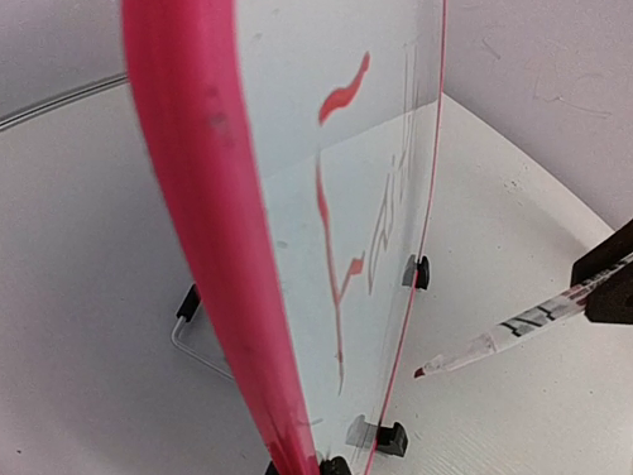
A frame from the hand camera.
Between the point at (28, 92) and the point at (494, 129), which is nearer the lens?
The point at (28, 92)

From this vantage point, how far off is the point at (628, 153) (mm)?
577 mm

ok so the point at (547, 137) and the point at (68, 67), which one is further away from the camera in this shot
The point at (547, 137)

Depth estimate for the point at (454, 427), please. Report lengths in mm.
296 mm

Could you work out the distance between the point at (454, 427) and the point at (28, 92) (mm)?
525 mm

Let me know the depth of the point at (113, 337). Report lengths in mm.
259 mm

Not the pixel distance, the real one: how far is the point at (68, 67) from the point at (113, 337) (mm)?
334 mm

